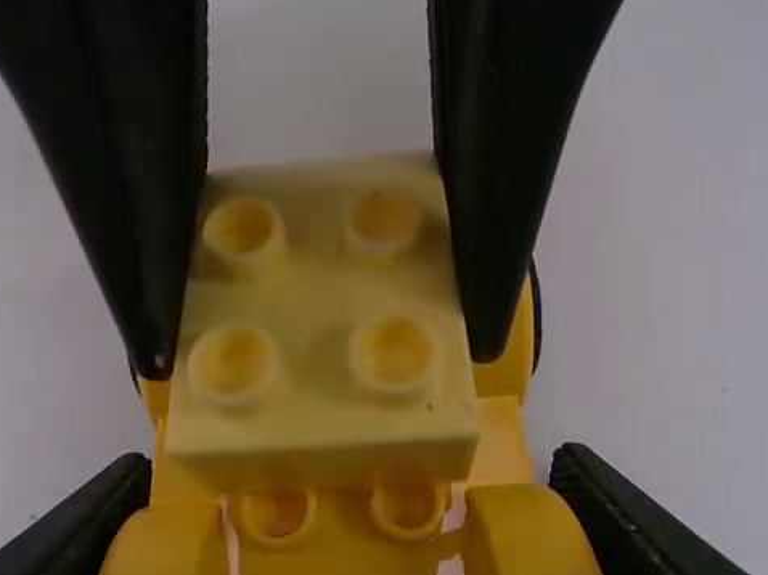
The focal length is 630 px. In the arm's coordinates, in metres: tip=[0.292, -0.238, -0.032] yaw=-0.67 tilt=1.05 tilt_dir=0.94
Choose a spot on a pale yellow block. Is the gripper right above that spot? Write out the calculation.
Pale yellow block: pixel (312, 344)
Where the gripper would land: (352, 485)
Gap right in the picture ≈ -0.002 m
Gap up in the picture ≈ 0.006 m
Picture right, in the arm's axes = (cos(yaw), sin(yaw)) = (cos(-0.67), sin(-0.67)) = (0.784, -0.621)
Picture up, in the arm's axes = (-sin(yaw), cos(yaw)) = (0.621, 0.784)
Move = gap right * picture right + gap up * picture up = -0.002 * (0.784, -0.621) + 0.006 * (0.621, 0.784) = (0.002, 0.006) m
New position = tip + move = (0.292, -0.238) + (0.002, 0.006) = (0.294, -0.232) m
Distance to move = sqrt(0.002^2 + 0.006^2) = 0.006 m
Lined up (within 0.02 m)? 0.006 < 0.02, so yes
